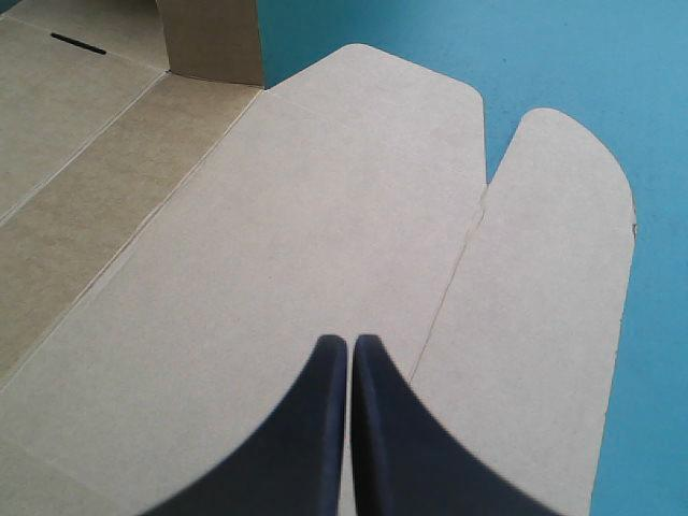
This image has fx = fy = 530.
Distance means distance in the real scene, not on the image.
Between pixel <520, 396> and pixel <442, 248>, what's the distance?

10.0cm

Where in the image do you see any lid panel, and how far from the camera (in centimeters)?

<281, 247>, 33.7cm

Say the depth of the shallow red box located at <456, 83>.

Not in view

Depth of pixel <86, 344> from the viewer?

29.4cm

